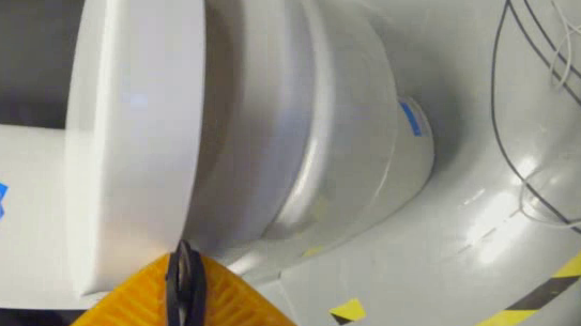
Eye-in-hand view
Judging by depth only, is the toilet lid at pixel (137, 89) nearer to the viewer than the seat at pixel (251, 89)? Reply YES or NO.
YES
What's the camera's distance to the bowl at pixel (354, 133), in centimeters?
19.6 cm
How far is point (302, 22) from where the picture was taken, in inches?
7.0 in
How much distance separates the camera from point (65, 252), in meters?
0.413 m
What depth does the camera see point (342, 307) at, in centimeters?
61.7 cm
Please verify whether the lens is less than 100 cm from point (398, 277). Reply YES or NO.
YES
